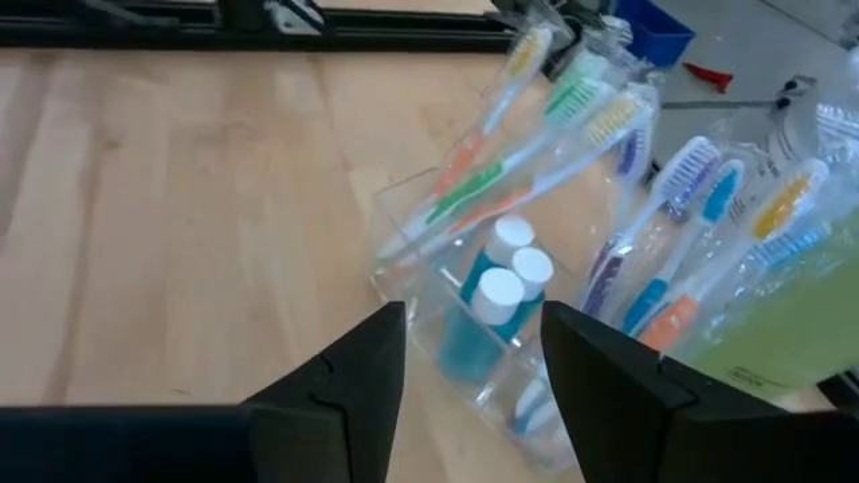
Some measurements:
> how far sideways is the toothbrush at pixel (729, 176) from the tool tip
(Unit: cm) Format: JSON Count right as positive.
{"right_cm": 12.7}
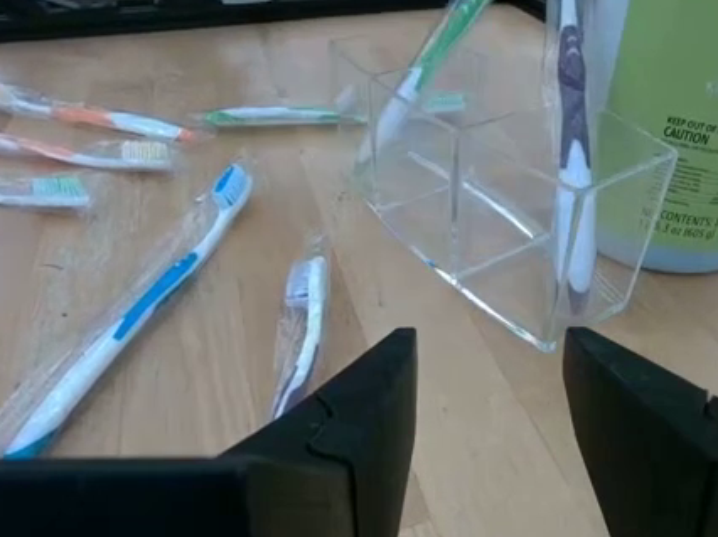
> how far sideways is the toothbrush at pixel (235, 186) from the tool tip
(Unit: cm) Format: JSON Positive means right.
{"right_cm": -11.9}
